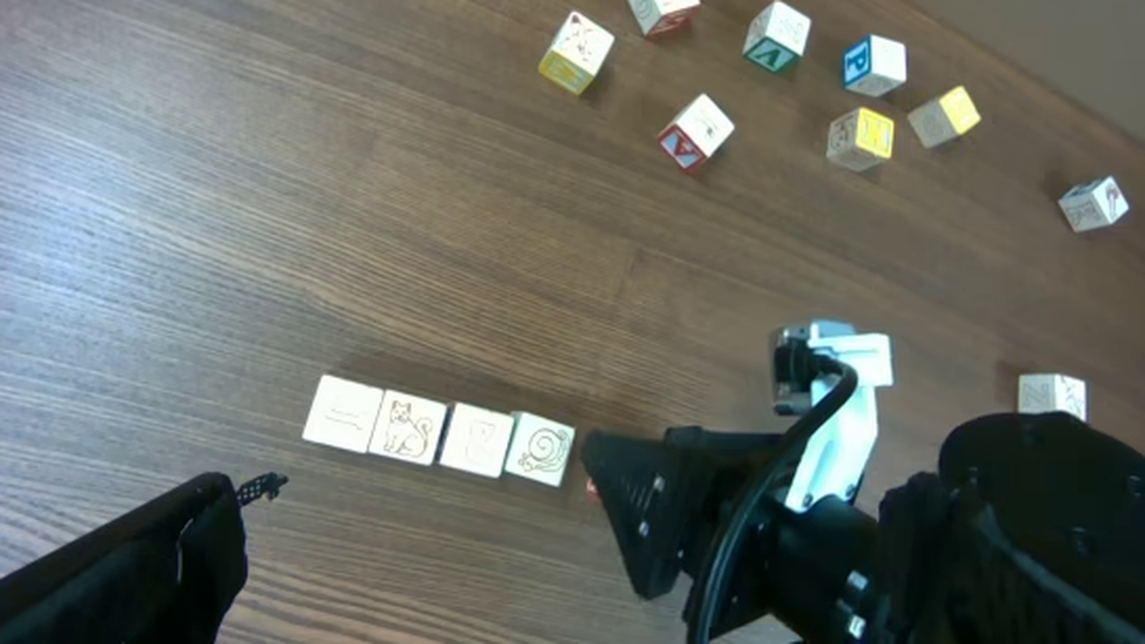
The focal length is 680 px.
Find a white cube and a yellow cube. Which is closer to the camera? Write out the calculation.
White cube: at (544, 437), depth ≈ 34.1 cm
Yellow cube: at (860, 131), depth ≈ 45.2 cm
Compare the depths: 34.1 < 45.2
Closer to the camera: white cube
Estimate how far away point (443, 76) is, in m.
0.39
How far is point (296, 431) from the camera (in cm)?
33.1
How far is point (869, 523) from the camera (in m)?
0.26
